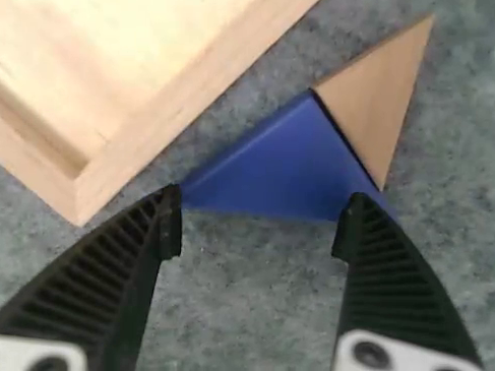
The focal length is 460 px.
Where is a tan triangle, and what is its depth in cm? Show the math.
Pixel: (367, 96)
Endpoints: (327, 78), (408, 103)
Span in pixels = sqrt((408 - 327)**2 + (103 - 78)**2) = 85 px
Physical span ~ 2.3 cm
Depth = focal length * physical span / span in pixels = 460 * 2.3 / 85 = 12.4 cm
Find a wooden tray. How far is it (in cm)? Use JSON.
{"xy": [71, 24], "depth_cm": 11.5}
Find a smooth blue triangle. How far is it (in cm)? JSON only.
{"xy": [293, 168], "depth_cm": 12.1}
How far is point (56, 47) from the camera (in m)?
0.116
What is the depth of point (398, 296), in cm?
8.7
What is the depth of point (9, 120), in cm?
11.5
